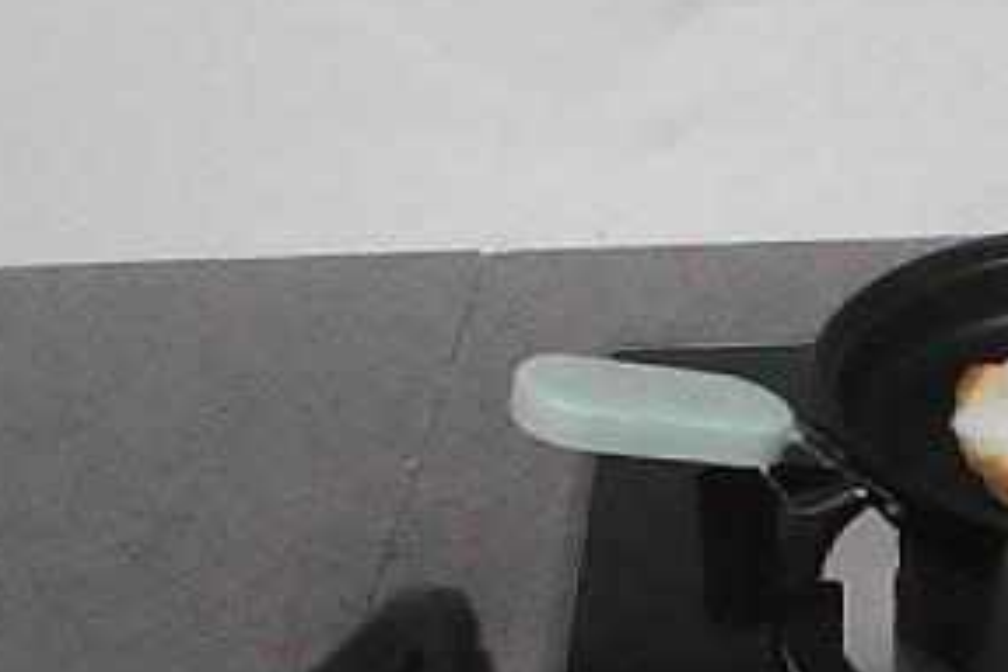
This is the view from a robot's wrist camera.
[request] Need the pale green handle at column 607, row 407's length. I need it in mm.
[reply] 65 millimetres
